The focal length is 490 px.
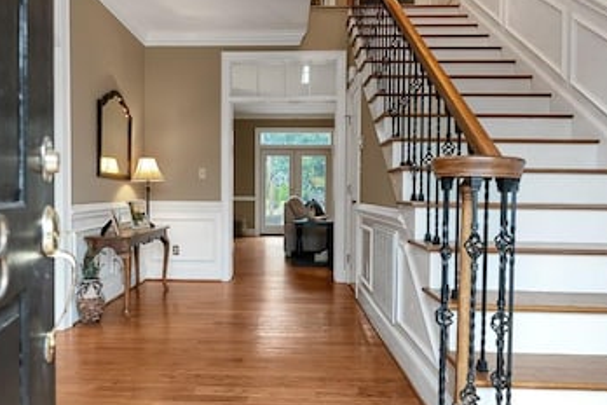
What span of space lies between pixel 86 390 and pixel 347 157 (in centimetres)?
337

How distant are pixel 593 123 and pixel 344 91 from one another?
2.68 m

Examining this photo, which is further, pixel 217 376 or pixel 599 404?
pixel 217 376

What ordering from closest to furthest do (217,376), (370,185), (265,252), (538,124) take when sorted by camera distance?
(217,376), (538,124), (370,185), (265,252)

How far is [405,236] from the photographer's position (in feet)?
8.64

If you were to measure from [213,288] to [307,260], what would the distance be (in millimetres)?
2420

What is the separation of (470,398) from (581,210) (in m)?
1.39

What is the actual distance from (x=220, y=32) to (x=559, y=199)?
12.1 ft

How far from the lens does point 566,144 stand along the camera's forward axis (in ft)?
9.57

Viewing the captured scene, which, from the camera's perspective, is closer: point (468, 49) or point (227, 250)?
point (468, 49)

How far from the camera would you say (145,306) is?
4.02 meters

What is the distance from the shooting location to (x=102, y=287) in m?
3.84

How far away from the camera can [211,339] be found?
3192 mm

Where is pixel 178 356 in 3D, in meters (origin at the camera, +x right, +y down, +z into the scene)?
(-0.75, 0.92, 2.85)

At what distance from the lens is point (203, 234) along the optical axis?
522 centimetres

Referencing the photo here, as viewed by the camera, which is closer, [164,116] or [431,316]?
[431,316]

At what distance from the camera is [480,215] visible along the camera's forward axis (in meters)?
2.44

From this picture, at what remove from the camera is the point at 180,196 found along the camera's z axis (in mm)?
5193

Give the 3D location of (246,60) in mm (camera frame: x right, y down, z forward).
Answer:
(-619, -1502, 5186)

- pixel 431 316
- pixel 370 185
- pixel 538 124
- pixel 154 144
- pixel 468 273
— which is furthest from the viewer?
pixel 154 144

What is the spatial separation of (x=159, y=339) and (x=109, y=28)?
270 centimetres

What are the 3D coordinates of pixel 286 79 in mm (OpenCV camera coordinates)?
(-211, -1403, 5633)

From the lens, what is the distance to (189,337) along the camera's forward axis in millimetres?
3214
